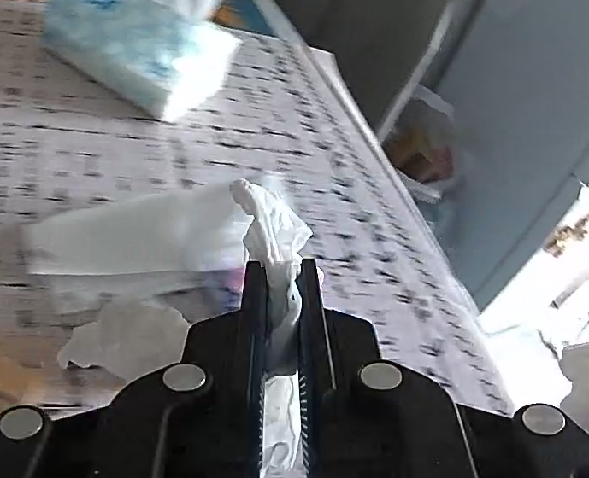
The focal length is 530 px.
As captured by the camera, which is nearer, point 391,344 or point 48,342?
point 48,342

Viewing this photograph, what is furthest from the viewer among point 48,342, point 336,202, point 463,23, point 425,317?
point 463,23

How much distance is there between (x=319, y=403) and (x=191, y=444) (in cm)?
2.2

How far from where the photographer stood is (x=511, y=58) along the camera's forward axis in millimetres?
1159

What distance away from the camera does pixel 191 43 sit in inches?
14.32

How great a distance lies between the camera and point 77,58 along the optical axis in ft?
1.22

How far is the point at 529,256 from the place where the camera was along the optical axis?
117.9 centimetres

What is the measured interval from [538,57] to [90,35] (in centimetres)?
107.2

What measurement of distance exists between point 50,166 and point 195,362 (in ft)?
0.85

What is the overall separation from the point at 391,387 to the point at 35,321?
0.684ft

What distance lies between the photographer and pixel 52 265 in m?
0.24

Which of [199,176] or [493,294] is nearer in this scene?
[199,176]

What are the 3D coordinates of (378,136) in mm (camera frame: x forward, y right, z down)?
(837, 137, -165)

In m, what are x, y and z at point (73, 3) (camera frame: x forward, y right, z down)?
(0.354, -0.174, -0.179)

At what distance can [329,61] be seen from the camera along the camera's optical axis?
22.86 inches

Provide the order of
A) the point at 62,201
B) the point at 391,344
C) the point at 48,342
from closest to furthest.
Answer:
the point at 48,342 < the point at 62,201 < the point at 391,344

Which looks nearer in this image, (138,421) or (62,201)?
(138,421)

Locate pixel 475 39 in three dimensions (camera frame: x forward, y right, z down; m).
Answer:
(1.245, 0.481, -0.505)

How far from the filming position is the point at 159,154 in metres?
0.35

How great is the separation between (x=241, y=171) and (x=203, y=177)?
3.3cm

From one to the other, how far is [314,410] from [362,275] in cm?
27.1

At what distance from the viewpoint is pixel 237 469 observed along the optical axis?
2.91 inches

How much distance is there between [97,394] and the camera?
0.732 feet
